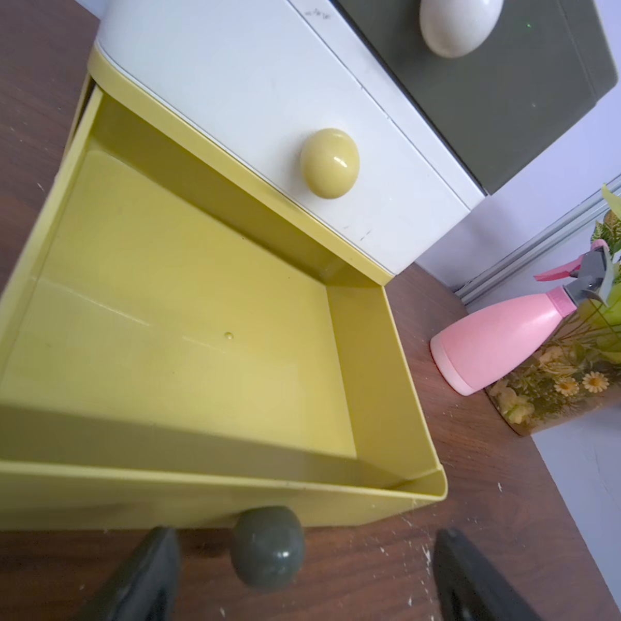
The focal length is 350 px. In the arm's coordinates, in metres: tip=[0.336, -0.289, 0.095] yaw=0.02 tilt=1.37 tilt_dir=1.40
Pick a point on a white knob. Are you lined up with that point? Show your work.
White knob: at (457, 22)
Spot straight below the gripper: (182, 594)
Gap right in the image ~ -0.025 m (measured in the arm's xy plane; from this camera angle, the point appears right of the landing spot)
Gap up in the image ~ 0.131 m
Image right, in the arm's axes = (cos(yaw), sin(yaw)) = (cos(0.02), sin(0.02)) = (1.000, 0.020)
Image up, in the arm's axes = (-sin(yaw), cos(yaw)) = (-0.020, 1.000)
Move = gap right * image right + gap up * image up = -0.025 * (1.000, 0.020) + 0.131 * (-0.020, 1.000) = (-0.028, 0.131) m
New position = tip + move = (0.336, -0.289) + (-0.028, 0.131) = (0.308, -0.158) m
Distance to move = sqrt((-0.028)**2 + 0.131**2) = 0.134 m
Lined up (within 0.02 m)? 0.134 >= 0.02, so no
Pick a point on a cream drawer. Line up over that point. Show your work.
Cream drawer: at (236, 62)
Spot straight below the gripper: (182, 594)
Gap right in the image ~ -0.079 m (measured in the arm's xy plane; from this camera angle, the point appears right of the landing spot)
Gap up in the image ~ 0.144 m
Image right, in the arm's axes = (cos(yaw), sin(yaw)) = (cos(0.02), sin(0.02)) = (1.000, 0.020)
Image up, in the arm's axes = (-sin(yaw), cos(yaw)) = (-0.020, 1.000)
Move = gap right * image right + gap up * image up = -0.079 * (1.000, 0.020) + 0.144 * (-0.020, 1.000) = (-0.082, 0.142) m
New position = tip + move = (0.336, -0.289) + (-0.082, 0.142) = (0.254, -0.147) m
Distance to move = sqrt((-0.082)**2 + 0.142**2) = 0.164 m
Lined up already (within 0.02 m)? 0.164 >= 0.02, so no
